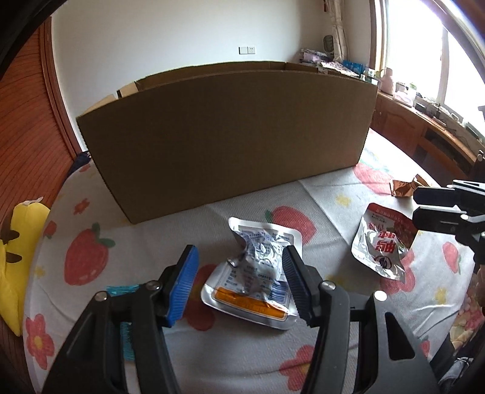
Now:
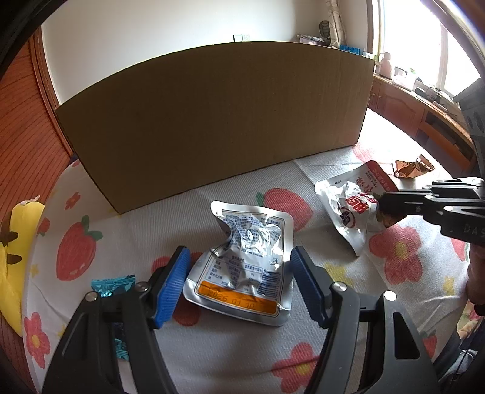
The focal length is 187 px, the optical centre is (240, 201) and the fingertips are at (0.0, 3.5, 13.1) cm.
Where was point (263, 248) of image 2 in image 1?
[274, 260]
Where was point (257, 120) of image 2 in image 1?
[267, 143]
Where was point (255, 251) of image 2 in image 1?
[267, 262]
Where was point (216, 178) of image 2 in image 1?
[227, 195]
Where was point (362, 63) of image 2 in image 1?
[365, 90]
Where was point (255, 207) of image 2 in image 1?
[268, 224]
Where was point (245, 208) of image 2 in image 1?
[259, 224]
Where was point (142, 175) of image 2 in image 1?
[159, 189]
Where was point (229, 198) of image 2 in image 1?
[239, 214]
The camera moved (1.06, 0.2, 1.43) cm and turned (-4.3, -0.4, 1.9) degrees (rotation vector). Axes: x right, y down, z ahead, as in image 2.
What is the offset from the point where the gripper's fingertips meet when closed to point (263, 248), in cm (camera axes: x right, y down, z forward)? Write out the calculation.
In image 1: (274, 260)
Lens distortion: too large to triangulate
Estimated depth: about 11.7 cm
Right of the camera = (x - centre x) * depth / focal length = (263 - 240) * 11.7 / 187 = 1.4 cm
Down from the camera = (y - centre y) * depth / focal length = (248 - 201) * 11.7 / 187 = 2.9 cm
Offset = (right, down, depth) - fingertips = (1.4, 2.9, 11.7) - (0.0, 3.5, 13.1) = (1.4, -0.6, -1.4) cm
Would closing now pinch that exact spot? yes
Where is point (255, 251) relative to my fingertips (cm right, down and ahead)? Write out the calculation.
In image 1: (267, 262)
Lens distortion: small
With the camera's turn undone = (267, 262) rotated by (4.3, 0.4, -1.9) degrees = (269, 246)
Disparity in x = 269 - 255 = 14 px
Pixels from centre = 269 - 240 = 29 px
Depth = (focal length * move right - pixels from centre * move ahead) / disparity = (187 * 1.06 - 29 * 1.43) / 14 = (198.22 - 41.47) / 14 = 156.75 / 14 = 11.2 cm
Right of the camera = (x - centre x) * depth / focal length = (255 - 240) * 11.2 / 187 = 0.9 cm
Down from the camera = (y - centre y) * depth / focal length = (251 - 201) * 11.2 / 187 = 3.0 cm
Offset = (right, down, depth) - fingertips = (0.9, 3.0, 11.2) - (0.0, 3.5, 13.1) = (0.9, -0.5, -1.9) cm
Would closing now pinch that exact spot? yes
